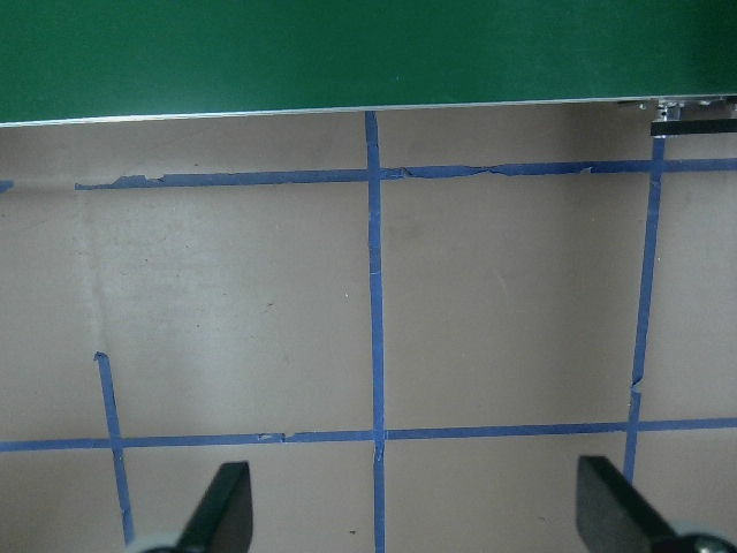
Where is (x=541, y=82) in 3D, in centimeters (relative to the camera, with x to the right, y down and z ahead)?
(11.6, -13.2, 36.4)

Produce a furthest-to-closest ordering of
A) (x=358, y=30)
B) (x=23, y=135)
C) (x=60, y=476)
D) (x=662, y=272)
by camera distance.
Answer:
(x=60, y=476)
(x=662, y=272)
(x=23, y=135)
(x=358, y=30)

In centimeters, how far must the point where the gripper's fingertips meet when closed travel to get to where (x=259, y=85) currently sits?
29.0

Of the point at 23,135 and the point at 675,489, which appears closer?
the point at 23,135

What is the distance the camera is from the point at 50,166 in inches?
17.42

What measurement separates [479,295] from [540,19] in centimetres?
22.2

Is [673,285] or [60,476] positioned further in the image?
[60,476]

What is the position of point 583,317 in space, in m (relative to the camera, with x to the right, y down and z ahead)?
(0.190, 0.036, 0.478)

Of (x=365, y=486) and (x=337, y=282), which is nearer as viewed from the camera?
(x=337, y=282)

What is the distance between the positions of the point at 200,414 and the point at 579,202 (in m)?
0.387

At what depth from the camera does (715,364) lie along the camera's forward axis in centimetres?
49.0

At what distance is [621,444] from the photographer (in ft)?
1.662

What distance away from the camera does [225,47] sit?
0.360m

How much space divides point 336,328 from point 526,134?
231mm

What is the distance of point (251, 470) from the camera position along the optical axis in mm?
508

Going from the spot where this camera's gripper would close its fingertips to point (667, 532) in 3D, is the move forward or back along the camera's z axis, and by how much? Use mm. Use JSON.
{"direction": "back", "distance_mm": 49}

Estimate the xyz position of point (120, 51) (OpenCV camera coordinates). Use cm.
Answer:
(-16.9, -15.2, 35.9)

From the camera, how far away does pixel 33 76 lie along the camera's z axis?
0.361 m

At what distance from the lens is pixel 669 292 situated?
47.4 cm

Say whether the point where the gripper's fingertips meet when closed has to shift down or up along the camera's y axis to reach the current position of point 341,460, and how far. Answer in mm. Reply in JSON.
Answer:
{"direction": "down", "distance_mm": 116}

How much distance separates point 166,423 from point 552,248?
0.383 meters

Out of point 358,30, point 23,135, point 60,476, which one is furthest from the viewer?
point 60,476

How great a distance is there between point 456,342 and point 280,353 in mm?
159

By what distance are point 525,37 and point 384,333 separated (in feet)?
0.853

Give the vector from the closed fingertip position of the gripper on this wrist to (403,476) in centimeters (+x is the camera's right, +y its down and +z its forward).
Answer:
(1.9, 13.3, 35.1)

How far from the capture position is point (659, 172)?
451 mm

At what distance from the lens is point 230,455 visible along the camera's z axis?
50.4 cm
